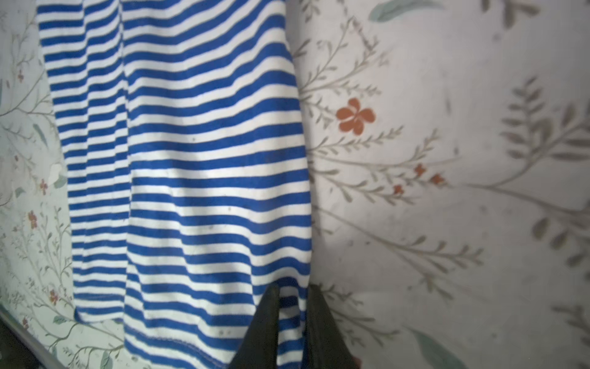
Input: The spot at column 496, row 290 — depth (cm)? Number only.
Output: 7.2
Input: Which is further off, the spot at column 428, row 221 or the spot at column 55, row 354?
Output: spot at column 55, row 354
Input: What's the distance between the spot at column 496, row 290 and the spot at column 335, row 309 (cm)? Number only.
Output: 6.0
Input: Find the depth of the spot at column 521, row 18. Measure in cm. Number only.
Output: 6.5
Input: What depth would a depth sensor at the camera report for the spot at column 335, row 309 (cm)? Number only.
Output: 9.5
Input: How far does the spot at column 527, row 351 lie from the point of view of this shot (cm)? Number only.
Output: 7.0
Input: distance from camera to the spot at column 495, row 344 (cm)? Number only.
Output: 7.3
